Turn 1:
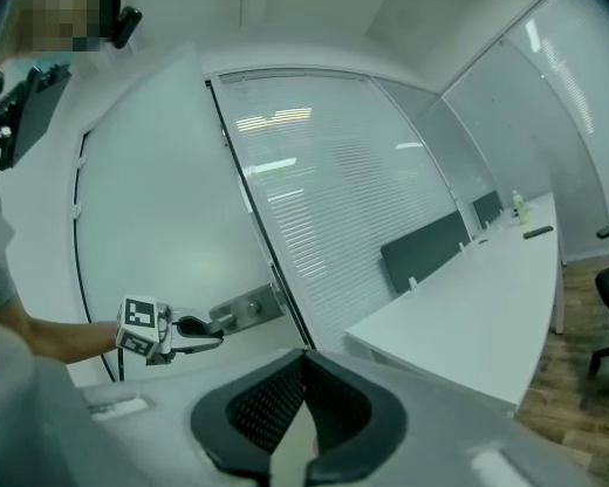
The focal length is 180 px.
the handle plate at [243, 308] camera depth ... 346 mm
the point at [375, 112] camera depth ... 1007 mm
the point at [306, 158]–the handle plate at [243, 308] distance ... 704 mm
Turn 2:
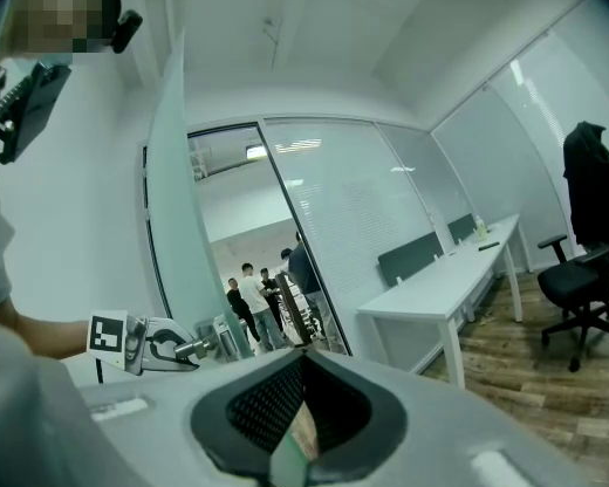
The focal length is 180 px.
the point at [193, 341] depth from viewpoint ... 256 mm
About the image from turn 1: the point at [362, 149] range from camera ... 887 mm
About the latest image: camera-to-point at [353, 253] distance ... 1119 mm
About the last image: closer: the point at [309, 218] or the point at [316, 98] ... the point at [309, 218]
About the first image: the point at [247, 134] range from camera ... 754 mm
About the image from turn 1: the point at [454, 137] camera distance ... 1247 mm
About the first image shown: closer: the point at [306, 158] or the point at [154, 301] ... the point at [154, 301]
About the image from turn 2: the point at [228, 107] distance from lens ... 1187 mm
